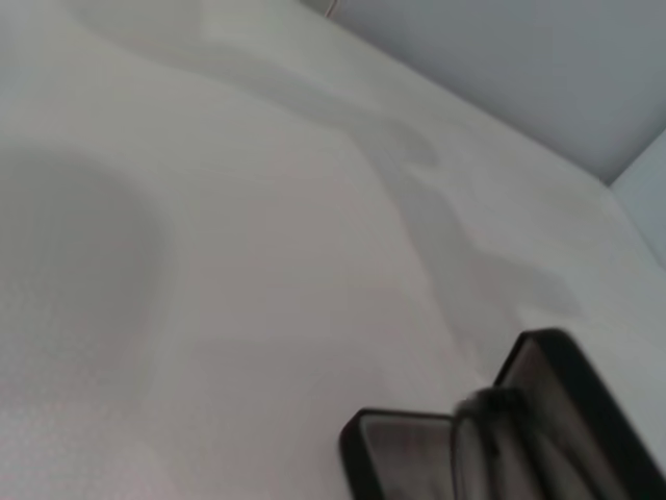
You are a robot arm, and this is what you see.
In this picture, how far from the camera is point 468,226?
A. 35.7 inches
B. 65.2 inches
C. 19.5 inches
C. 19.5 inches
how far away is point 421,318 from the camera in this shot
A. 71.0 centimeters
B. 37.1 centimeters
B. 37.1 centimeters
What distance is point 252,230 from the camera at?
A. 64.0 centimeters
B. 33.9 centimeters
B. 33.9 centimeters
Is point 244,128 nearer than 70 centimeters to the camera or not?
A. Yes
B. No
A. Yes
